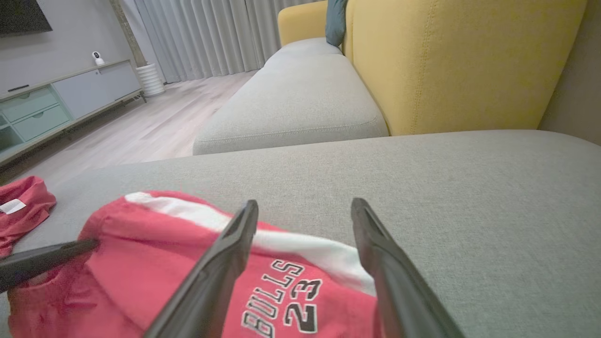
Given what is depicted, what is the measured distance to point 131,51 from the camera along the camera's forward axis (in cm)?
291.7

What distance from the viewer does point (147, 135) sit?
180.0 cm

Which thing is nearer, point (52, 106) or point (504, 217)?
point (504, 217)

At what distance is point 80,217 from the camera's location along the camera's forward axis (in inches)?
13.68

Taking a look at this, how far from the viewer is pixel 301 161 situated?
1.243ft

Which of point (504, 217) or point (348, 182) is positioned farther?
point (348, 182)

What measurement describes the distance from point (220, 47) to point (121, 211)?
396.9 cm

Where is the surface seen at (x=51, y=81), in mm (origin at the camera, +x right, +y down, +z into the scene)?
(-2033, -866, 1773)

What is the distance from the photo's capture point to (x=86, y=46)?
243.3cm

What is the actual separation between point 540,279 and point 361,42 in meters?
1.100

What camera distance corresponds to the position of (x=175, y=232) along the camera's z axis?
22.6cm

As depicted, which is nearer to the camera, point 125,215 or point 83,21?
point 125,215

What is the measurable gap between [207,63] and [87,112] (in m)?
2.012

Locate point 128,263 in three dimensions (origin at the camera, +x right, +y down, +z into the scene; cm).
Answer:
(-16.5, 7.3, 21.8)

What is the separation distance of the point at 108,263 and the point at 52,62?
3.187 meters

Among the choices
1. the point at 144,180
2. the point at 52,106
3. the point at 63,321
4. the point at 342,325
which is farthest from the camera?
the point at 52,106

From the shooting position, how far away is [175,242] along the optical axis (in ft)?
0.739

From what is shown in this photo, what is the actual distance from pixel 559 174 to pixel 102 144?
2487 millimetres

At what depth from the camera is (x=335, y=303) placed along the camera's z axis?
6.20 inches

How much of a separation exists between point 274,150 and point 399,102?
33.7cm

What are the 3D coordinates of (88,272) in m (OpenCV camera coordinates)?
(-0.209, 0.084, 0.219)

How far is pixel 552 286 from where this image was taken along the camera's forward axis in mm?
174

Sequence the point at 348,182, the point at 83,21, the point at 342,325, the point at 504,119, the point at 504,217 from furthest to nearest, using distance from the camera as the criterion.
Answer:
the point at 83,21 → the point at 504,119 → the point at 348,182 → the point at 504,217 → the point at 342,325
